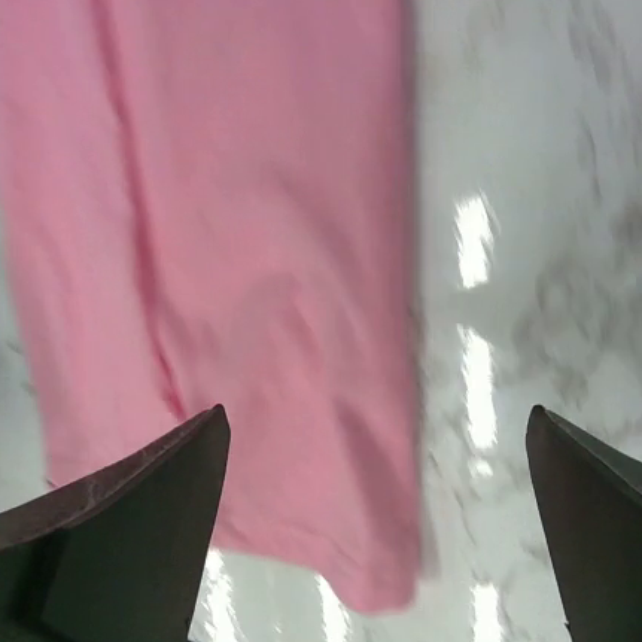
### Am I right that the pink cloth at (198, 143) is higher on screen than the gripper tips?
yes

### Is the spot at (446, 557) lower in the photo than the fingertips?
yes

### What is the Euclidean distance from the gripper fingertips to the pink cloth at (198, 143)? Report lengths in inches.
approx. 6.1 inches

